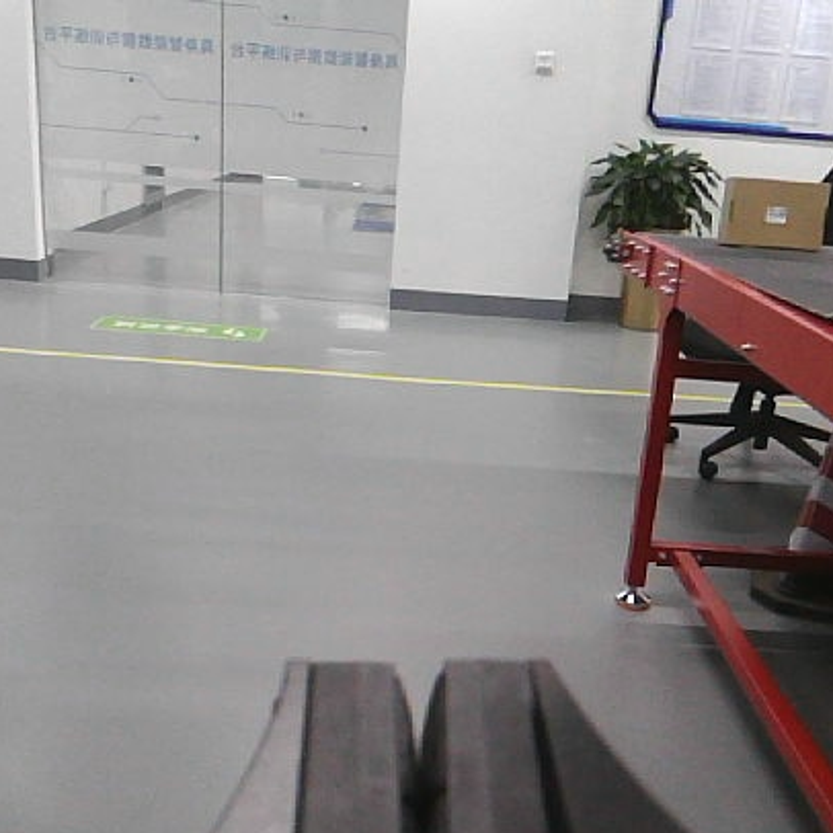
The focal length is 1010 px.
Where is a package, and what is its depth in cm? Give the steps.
Pixel: (768, 214)
Edge pixels: (720, 210), (823, 217)
Apparent size = sqrt((823 - 720)^2 + (217 - 210)^2) = 103 px
Real size ≈ 23.2 cm
Depth = focal length * real size / apparent size = 1010 * 23.2 / 103 = 227.5 cm
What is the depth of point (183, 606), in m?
2.072
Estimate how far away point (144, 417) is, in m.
3.253
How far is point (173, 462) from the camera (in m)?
2.885
